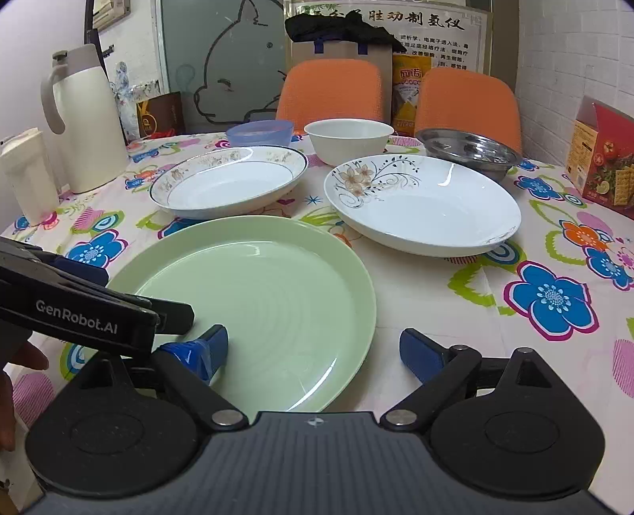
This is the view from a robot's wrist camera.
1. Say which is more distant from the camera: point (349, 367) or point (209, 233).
Point (209, 233) sits farther back.
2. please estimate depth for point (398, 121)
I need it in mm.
1111 millimetres or so.
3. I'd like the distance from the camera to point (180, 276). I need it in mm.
Roughly 202 millimetres.
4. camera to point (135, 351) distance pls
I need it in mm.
Point (135, 351) sits about 81 millimetres away.
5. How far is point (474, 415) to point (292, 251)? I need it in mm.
roughly 178 millimetres
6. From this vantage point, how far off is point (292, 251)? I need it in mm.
It's about 217 millimetres away.
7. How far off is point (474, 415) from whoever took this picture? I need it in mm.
Its depth is about 51 millimetres.
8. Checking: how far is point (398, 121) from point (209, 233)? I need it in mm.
Approximately 1127 millimetres.
